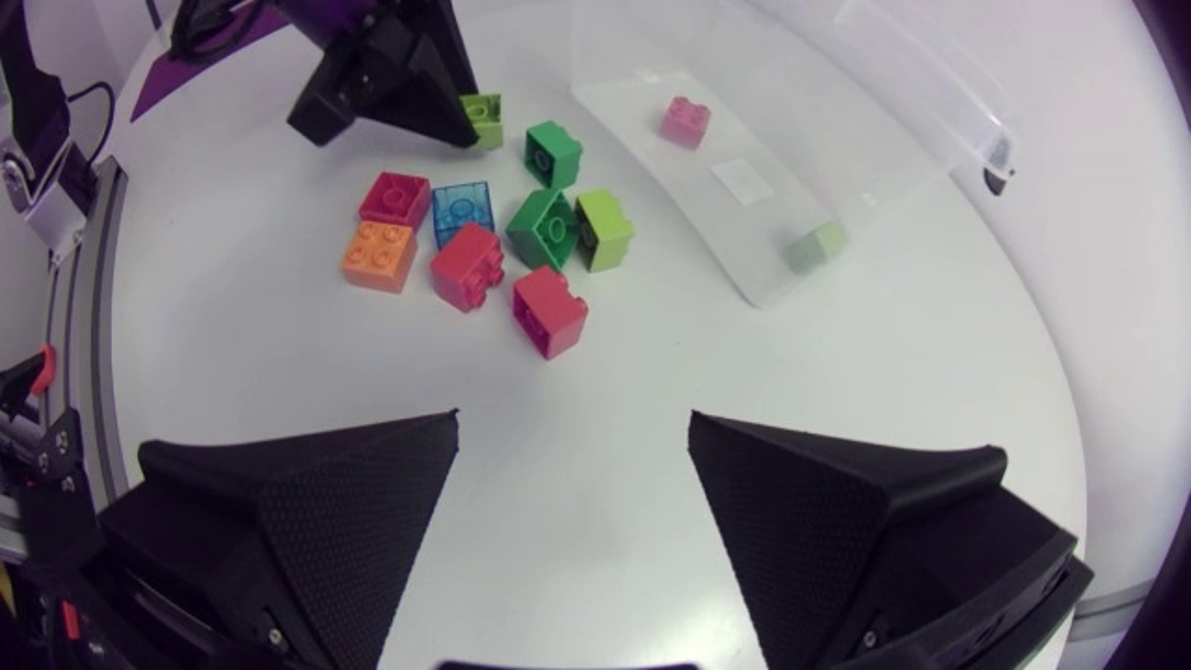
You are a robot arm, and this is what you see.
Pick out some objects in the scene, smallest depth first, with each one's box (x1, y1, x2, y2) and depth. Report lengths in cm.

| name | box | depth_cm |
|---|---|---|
| red toy block | [514, 266, 588, 359] | 18.4 |
| red toy block | [430, 221, 504, 313] | 18.8 |
| orange toy block | [341, 221, 417, 292] | 19.9 |
| blue translucent toy block | [432, 182, 495, 249] | 21.7 |
| red toy block | [359, 173, 430, 231] | 22.0 |
| pale green toy block | [813, 221, 849, 259] | 23.0 |
| clear plastic container | [571, 0, 1014, 307] | 25.3 |
| pink toy block | [661, 97, 711, 149] | 27.7 |

